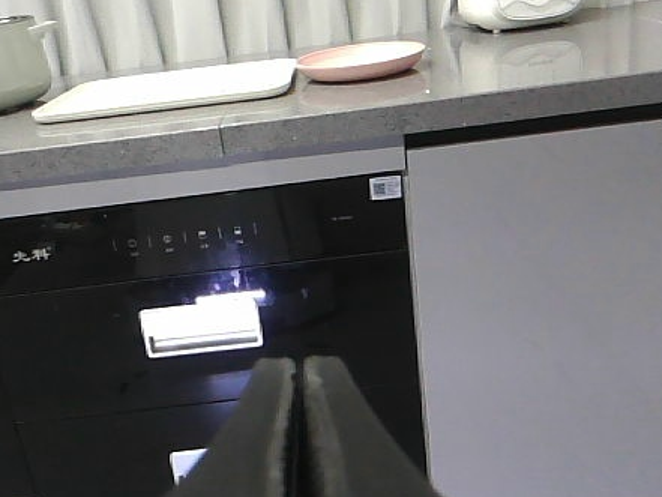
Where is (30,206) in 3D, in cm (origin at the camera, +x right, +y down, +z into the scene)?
(-39.1, -5.5, 95.4)

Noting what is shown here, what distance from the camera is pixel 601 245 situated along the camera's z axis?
99.7 cm

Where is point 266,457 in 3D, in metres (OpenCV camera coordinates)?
(-0.007, 0.024, 0.086)

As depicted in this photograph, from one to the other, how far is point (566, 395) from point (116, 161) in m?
0.708

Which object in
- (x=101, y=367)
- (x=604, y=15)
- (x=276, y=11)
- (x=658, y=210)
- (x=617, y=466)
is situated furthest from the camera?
(x=276, y=11)

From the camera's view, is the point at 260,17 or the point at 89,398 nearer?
the point at 89,398

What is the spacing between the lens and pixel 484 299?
1.026 metres

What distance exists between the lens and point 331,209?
97.3 cm

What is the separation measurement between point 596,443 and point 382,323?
1.243ft

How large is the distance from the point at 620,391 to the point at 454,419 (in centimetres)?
23.9

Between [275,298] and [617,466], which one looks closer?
[275,298]

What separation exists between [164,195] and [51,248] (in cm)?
17.3

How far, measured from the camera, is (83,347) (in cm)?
104.1

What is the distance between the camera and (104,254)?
98.8cm

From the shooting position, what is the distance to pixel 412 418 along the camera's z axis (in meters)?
1.107

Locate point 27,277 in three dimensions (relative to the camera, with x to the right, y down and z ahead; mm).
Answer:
(-411, 39, 996)

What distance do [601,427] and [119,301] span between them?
71.9 cm

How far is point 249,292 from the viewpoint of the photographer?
40.03 inches

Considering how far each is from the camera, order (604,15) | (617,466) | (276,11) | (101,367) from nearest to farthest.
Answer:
1. (101,367)
2. (617,466)
3. (604,15)
4. (276,11)

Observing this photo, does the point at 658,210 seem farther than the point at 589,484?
No

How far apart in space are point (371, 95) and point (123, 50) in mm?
750

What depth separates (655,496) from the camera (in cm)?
117.4

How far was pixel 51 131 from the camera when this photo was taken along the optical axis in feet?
3.285
